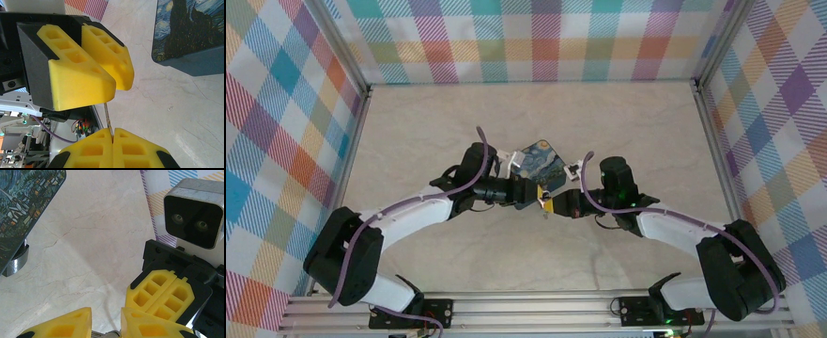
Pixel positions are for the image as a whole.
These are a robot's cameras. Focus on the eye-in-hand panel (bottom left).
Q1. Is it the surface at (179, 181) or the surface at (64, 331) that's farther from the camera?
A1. The surface at (179, 181) is more distant.

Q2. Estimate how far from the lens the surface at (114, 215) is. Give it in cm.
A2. I'd estimate 37.8 centimeters.

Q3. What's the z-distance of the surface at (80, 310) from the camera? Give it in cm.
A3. Somewhere near 8.1 centimeters.

